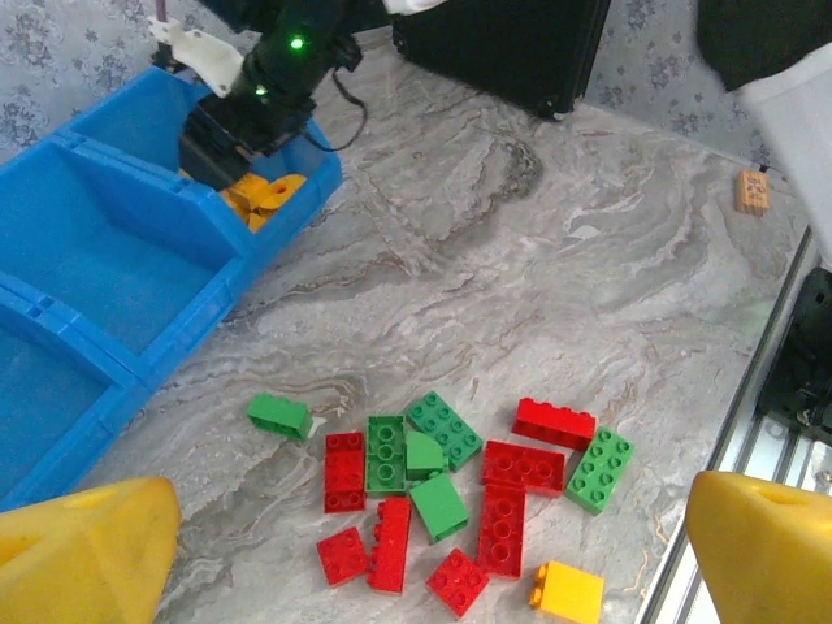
Which way, right or left, is the wrong direction to pan the camera to centre the green brick at (593,481)?
left
From the camera's viewpoint, would 'go left of the green lego at (440,507)' be a good hint for finding the green brick at (593,481)?
no
